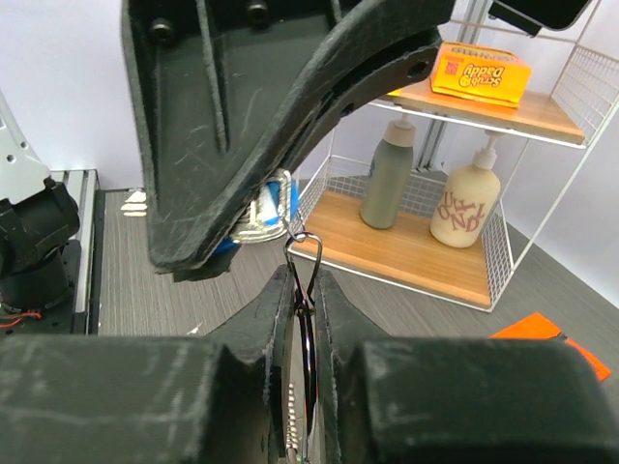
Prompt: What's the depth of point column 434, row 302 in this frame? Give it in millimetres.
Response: Around 518 millimetres.

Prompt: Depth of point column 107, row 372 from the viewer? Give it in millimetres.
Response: Around 32 millimetres.

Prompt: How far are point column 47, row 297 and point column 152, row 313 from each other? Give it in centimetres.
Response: Around 10.8 centimetres.

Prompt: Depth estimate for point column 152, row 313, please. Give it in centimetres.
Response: Around 44.0 centimetres.

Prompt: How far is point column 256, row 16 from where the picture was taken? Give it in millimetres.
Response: Around 115 millimetres.

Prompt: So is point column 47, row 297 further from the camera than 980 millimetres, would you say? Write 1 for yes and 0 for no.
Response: 0

